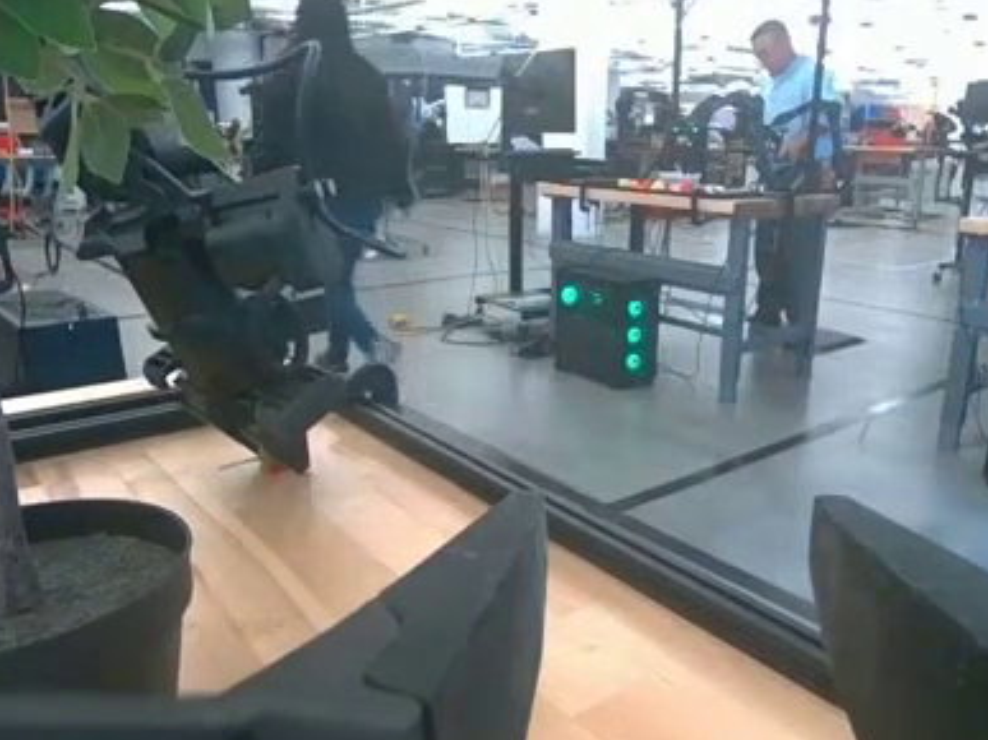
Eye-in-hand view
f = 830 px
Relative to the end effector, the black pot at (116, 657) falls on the left.
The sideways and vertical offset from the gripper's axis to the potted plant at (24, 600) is 22.7 centimetres to the left and 12.0 centimetres down.
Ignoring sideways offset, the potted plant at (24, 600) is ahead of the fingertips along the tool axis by 16.7 centimetres.
